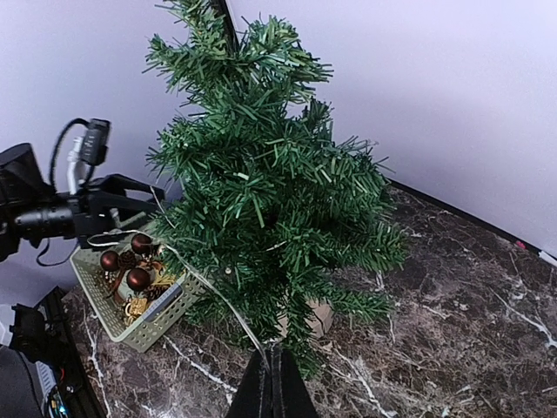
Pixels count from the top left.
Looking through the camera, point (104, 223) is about 29 centimeters away.
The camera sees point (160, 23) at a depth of 56 centimeters.
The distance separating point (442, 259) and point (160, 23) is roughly 75 centimeters.
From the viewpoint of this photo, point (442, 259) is 44 centimeters away.
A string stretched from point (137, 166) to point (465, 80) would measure 71 centimeters.
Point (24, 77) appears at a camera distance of 40 centimeters.
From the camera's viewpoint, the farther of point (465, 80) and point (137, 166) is point (137, 166).
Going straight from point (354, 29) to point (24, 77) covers 63 centimeters.
